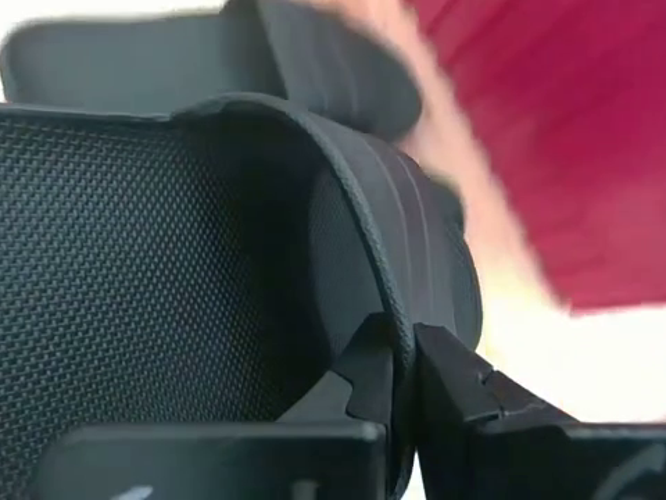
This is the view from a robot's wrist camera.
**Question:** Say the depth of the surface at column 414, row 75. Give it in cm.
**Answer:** 34.9 cm

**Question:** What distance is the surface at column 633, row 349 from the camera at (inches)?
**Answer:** 14.8 in

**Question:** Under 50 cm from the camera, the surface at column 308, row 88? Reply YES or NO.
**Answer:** YES

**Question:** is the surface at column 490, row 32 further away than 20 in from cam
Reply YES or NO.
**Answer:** NO

